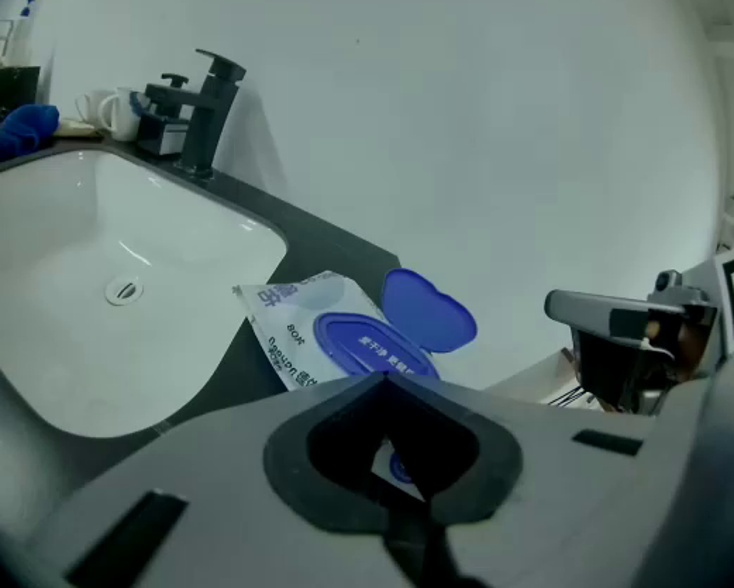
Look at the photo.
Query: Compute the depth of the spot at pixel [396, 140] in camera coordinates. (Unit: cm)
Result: 29.2 cm.
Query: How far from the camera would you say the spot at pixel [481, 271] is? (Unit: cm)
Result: 45.0 cm.
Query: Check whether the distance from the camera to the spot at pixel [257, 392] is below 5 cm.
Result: No.
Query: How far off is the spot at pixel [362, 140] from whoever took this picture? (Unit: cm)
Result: 29.0 cm.
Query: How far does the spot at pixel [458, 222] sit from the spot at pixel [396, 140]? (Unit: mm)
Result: 195 mm.
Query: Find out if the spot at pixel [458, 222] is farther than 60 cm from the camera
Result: No.
